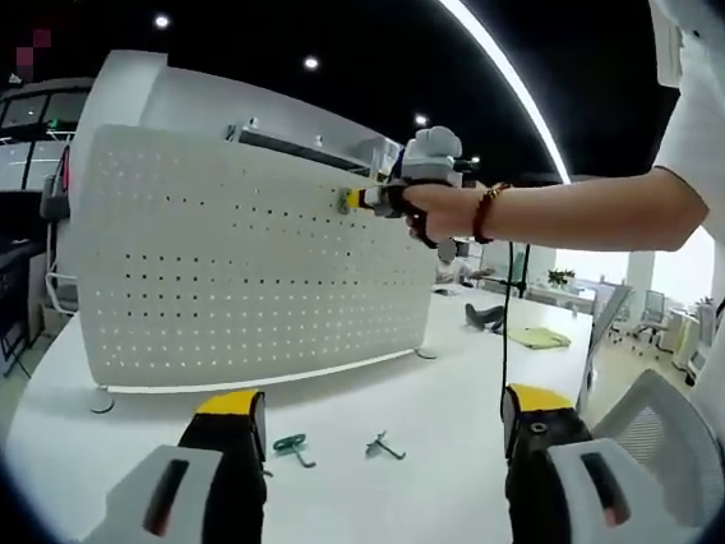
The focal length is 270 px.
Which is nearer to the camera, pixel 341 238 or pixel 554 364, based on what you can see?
pixel 341 238

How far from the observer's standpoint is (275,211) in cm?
37.8

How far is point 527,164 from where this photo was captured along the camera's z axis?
400.8 centimetres

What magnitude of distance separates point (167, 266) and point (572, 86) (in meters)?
3.48

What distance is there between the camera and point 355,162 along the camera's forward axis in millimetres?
2651

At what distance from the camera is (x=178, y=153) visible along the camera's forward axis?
27.0 centimetres

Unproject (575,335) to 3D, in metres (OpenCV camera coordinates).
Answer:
(0.910, 0.282, 0.877)

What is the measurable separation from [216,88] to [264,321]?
288.4cm

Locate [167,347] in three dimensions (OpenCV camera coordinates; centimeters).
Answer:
(-28.1, 11.0, 30.3)

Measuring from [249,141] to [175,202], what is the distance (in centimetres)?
222.3

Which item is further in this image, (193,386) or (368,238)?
(368,238)

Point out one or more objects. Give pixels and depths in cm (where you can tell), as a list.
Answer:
- bead bracelet [483, 212]
- white perforated mounting plate [239, 259]: 35.9 cm
- white table [346, 489]: 22.1 cm
- hook [343, 199]: 45.0 cm

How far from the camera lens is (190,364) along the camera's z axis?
32.8 cm

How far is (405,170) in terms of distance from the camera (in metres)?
0.33

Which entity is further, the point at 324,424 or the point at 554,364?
the point at 554,364

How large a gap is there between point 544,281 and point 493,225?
3978mm

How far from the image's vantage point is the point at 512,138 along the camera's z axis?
11.032ft

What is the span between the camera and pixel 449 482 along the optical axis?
0.23 m
